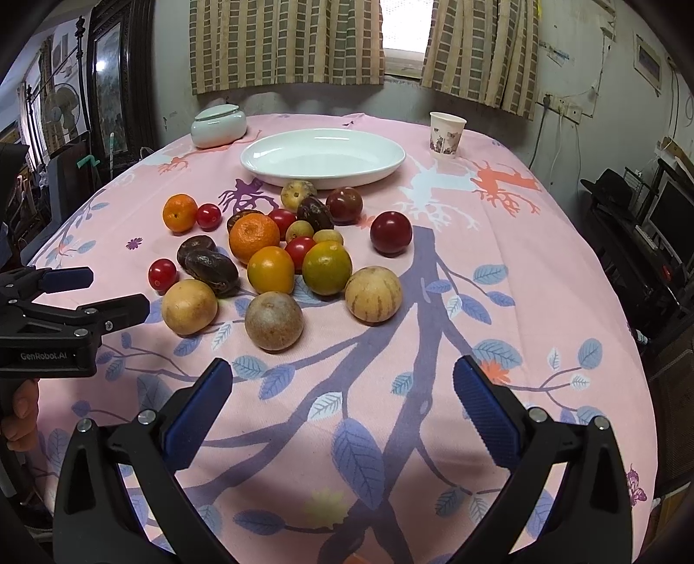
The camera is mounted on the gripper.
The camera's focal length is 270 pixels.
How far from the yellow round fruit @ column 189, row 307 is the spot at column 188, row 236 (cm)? 14.5
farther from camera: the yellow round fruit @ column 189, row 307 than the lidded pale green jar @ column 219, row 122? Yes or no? No.
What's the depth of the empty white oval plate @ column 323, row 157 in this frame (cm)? 41.1
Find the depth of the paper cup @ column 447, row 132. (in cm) 41.0
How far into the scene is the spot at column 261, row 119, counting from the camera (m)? 0.638
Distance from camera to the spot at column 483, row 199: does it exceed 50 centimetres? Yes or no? No.
